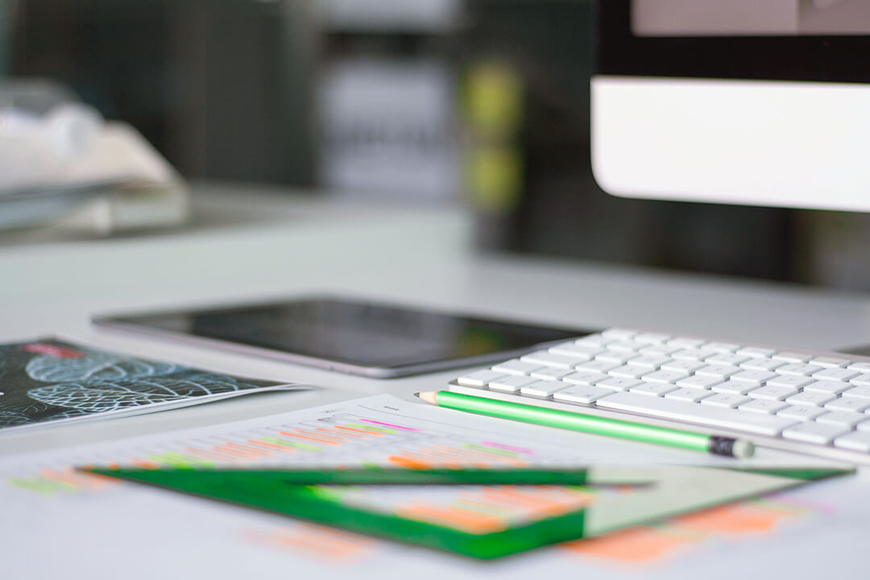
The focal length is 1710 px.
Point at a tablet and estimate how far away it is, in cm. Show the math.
Pixel: (348, 336)
Edges: (94, 321), (588, 332)
Span in pixels = sqrt((588 - 94)^2 + (332 - 321)^2) = 494 px
Real span: about 24.0 cm
Depth = focal length * real span / span in pixels = 1710 * 24.0 / 494 = 83.1 cm
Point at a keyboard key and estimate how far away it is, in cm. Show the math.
Pixel: (696, 413)
Edges: (597, 401), (793, 424)
Span in pixels = sqrt((793 - 597)^2 + (424 - 401)^2) = 197 px
Real span: about 7.3 cm
Depth = focal length * real span / span in pixels = 1710 * 7.3 / 197 = 63.4 cm
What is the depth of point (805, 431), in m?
0.606
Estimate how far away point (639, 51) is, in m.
0.842
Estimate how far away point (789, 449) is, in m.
0.606
